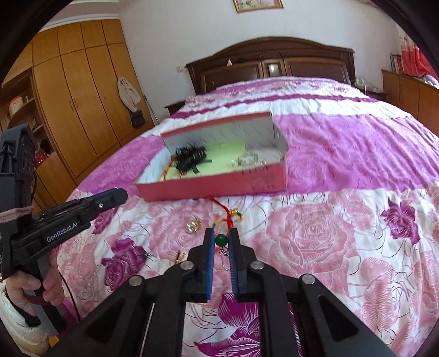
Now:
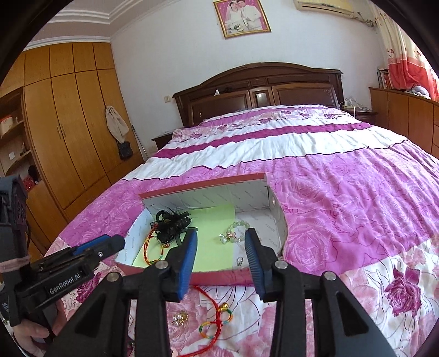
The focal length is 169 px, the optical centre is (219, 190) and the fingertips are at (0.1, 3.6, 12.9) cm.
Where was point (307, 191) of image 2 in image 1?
[308, 134]
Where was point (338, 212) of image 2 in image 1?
[334, 149]
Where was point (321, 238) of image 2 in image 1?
[320, 164]
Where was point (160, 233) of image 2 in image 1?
[179, 162]
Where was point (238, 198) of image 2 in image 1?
[248, 135]
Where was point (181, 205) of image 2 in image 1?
[199, 142]
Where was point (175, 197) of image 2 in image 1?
[194, 134]
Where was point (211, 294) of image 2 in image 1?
[223, 202]
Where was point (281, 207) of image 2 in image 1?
[285, 141]
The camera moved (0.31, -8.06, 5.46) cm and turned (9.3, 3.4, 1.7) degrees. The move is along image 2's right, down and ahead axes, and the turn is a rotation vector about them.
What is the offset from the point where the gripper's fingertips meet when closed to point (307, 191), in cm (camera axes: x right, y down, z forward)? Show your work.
Same point in image 1: (308, 134)
Lens distortion: too large to triangulate
Depth by eye ≈ 31.6 cm
Right of the camera ≈ 18.0 cm
Down from the camera ≈ 0.1 cm
Offset = (right, down, depth) − fingertips = (18.0, 0.1, 31.6) − (0.1, 3.6, 12.9) = (17.9, -3.5, 18.7) cm
Between the fingers? no
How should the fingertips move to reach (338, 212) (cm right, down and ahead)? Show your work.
Same point in image 1: (334, 149)
Lens distortion: too large to triangulate
Depth by eye ≈ 24.1 cm
Right of the camera ≈ 20.7 cm
Down from the camera ≈ 3.9 cm
Offset = (right, down, depth) − fingertips = (20.7, 3.9, 24.1) − (0.1, 3.6, 12.9) = (20.6, 0.3, 11.2) cm
Between the fingers? no
